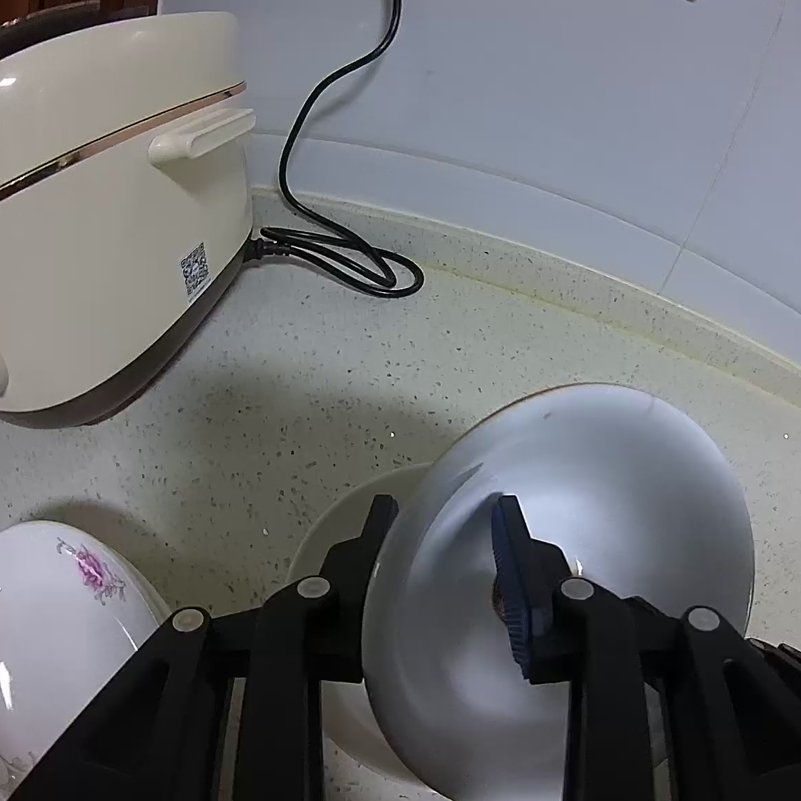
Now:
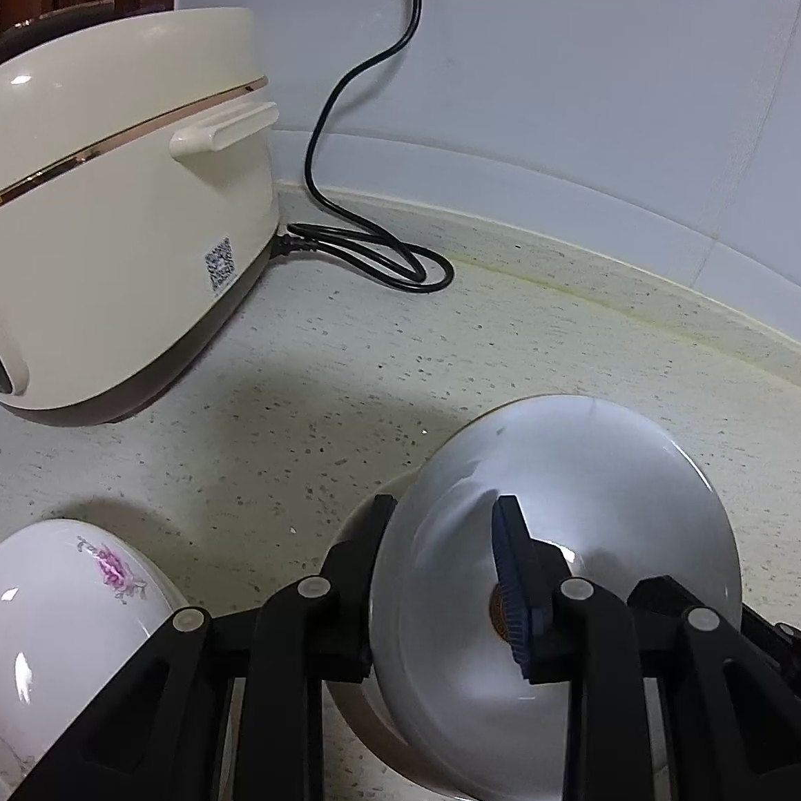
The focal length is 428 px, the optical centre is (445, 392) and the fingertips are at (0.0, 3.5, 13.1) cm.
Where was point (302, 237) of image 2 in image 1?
[275, 241]
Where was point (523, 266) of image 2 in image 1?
[493, 272]
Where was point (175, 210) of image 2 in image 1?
[153, 215]
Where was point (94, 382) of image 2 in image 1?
[73, 384]
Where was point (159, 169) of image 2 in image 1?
[138, 174]
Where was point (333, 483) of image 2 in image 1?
[304, 485]
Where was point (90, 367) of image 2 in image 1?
[69, 369]
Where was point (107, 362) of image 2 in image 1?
[85, 365]
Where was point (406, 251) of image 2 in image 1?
[376, 256]
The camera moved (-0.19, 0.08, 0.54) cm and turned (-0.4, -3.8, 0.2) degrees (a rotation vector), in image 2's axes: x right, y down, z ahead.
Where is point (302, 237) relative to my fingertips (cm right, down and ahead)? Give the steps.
Match in image 1: (275, 241)
Lens distortion: too large to triangulate
Depth by eye ≈ 29.9 cm
Right of the camera ≈ -11.0 cm
Down from the camera ≈ -11.9 cm
Offset = (right, down, depth) - fingertips = (-11.0, -11.9, 29.9) - (0.0, 3.5, 13.1) = (-11.0, -15.4, 16.8) cm
If I closed now, would that point be between the fingertips? no
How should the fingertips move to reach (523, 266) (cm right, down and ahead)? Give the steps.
Match in image 1: (493, 272)
Lens distortion: small
Corrected for the turn = (493, 272) rotated by (0.4, 3.8, -0.2) degrees = (522, 267)
Shift in x = 522 - 523 = -1 px, too small to triangulate
Depth by eye ≈ 34.5 cm
Right of the camera ≈ 6.6 cm
Down from the camera ≈ -10.6 cm
Offset = (right, down, depth) - fingertips = (6.6, -10.6, 34.5) - (0.0, 3.5, 13.1) = (6.6, -14.1, 21.4) cm
If I closed now, would that point be between the fingertips? no
